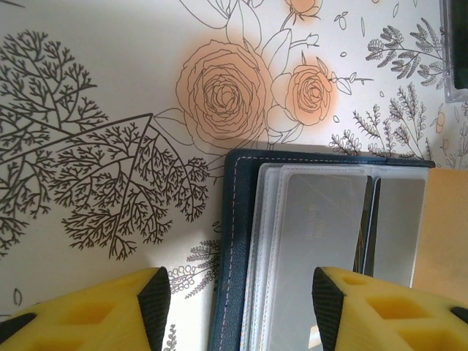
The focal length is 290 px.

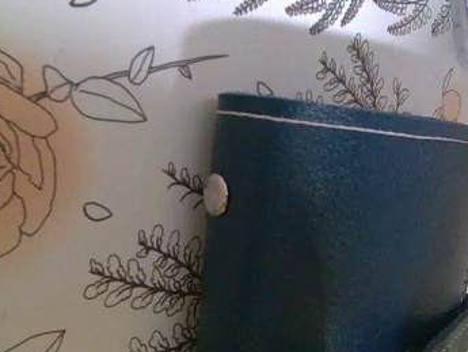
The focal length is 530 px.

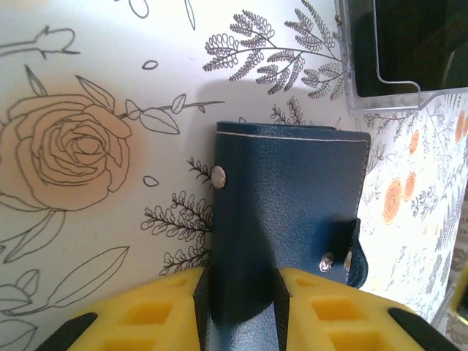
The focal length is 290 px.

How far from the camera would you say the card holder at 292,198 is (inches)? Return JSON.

{"result_in": 3.6}

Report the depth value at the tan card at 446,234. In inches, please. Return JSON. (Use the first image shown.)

{"result_in": 6.7}

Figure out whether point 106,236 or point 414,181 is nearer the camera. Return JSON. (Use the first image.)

{"result": "point 106,236"}

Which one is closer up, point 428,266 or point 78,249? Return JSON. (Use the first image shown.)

{"result": "point 78,249"}

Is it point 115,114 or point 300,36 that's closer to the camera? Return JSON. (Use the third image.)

{"result": "point 115,114"}

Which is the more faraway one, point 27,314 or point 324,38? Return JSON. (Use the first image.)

{"result": "point 324,38"}

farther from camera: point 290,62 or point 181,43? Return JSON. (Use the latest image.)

{"result": "point 290,62"}

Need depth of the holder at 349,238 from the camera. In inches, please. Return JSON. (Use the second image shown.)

{"result_in": 3.5}

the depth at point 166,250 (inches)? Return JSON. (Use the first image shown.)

{"result_in": 4.0}

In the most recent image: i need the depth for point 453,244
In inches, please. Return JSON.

{"result_in": 18.6}

